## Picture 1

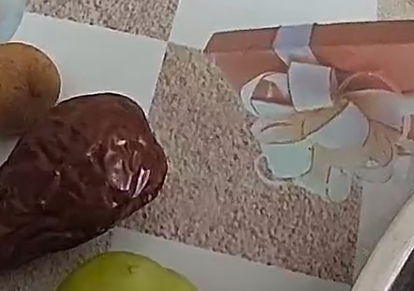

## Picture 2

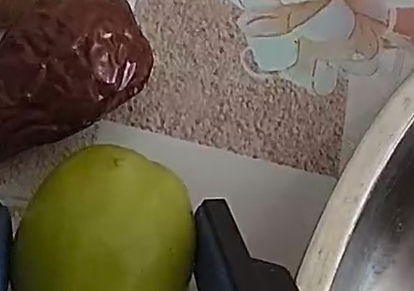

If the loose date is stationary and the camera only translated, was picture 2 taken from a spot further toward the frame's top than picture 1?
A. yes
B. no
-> B
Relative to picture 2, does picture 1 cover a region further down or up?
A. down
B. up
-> B
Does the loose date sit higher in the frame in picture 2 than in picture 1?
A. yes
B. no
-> A
